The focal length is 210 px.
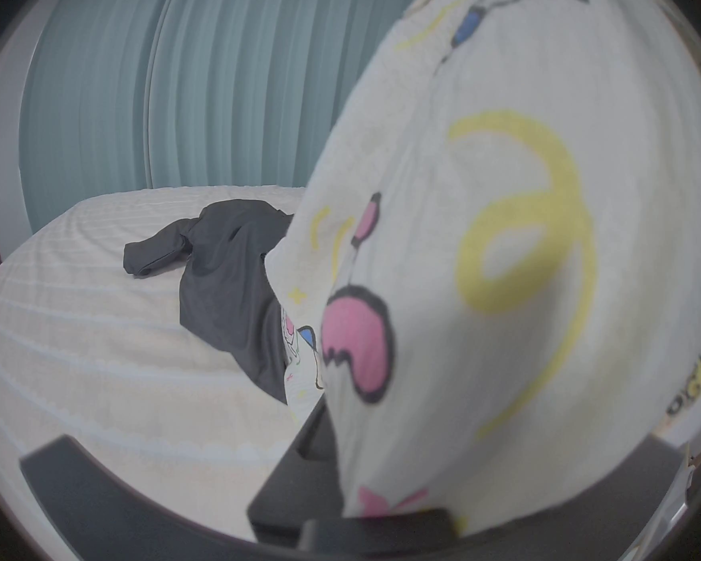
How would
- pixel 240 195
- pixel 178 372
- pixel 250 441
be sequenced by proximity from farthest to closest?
1. pixel 240 195
2. pixel 178 372
3. pixel 250 441

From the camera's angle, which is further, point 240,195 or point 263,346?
point 240,195

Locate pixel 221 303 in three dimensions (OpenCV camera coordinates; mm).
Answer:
(-137, 26, 199)

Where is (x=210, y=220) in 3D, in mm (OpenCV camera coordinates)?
(-254, -108, 323)

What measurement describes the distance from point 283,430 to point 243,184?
1.41m

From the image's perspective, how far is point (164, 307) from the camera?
9.39 inches

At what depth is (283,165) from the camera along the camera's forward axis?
3.880 ft

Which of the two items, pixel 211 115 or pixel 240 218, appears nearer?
pixel 240 218

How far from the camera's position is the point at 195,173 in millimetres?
1016

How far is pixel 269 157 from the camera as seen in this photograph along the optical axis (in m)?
1.13

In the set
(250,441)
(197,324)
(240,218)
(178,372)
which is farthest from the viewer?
(240,218)

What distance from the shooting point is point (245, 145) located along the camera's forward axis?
3.388 feet

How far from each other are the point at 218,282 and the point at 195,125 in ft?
4.45

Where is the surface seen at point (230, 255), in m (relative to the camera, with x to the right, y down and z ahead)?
(-0.150, -0.031, 0.236)

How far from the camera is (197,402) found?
0.16 metres

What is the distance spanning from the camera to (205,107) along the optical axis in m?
0.81

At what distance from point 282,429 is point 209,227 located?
0.33 m

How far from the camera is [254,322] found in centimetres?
18.8

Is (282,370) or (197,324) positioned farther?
(197,324)

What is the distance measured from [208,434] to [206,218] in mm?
347

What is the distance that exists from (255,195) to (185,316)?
702mm

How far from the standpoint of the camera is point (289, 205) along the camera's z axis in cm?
68.8

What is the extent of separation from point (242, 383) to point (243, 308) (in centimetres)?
7.9
